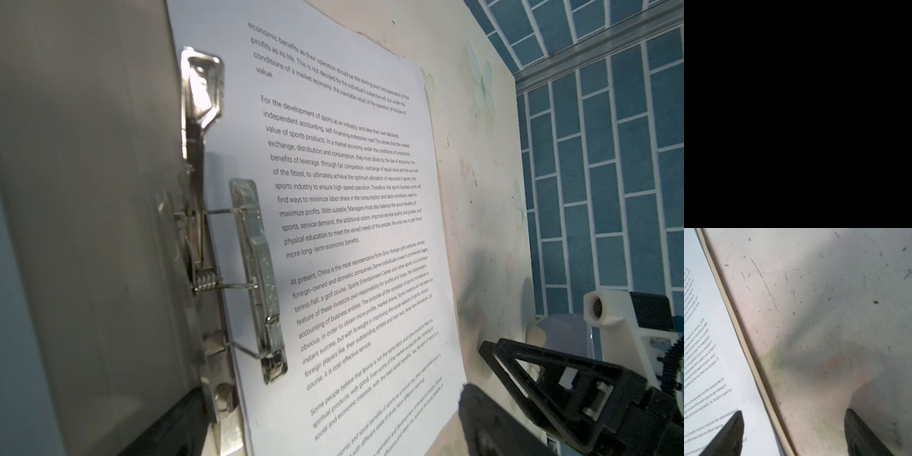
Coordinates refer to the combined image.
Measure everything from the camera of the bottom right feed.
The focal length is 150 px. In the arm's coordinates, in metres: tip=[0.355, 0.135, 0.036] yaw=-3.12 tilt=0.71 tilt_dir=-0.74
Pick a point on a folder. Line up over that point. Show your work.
Folder: pixel (735, 322)
Spot straight below the gripper: (804, 403)
Gap right in the picture ≈ -0.069 m
Gap up in the picture ≈ 0.057 m
Picture right, in the arm's axes = (cos(yaw), sin(yaw)) = (cos(-3.12), sin(-3.12)) = (-1.000, -0.022)
Picture up, in the arm's axes = (-sin(yaw), cos(yaw)) = (0.022, -1.000)
Move = gap right · picture right + gap up · picture up = -0.069 · (-1.000, -0.022) + 0.057 · (0.022, -1.000) = (0.070, -0.055) m
New position = tip + move = (0.355, 0.135) + (0.070, -0.055) = (0.425, 0.080) m
Length of the move = √(0.070² + (-0.055)²) = 0.089 m
Lined up to begin with (within 0.02 m)? 0.089 ≥ 0.02, so no
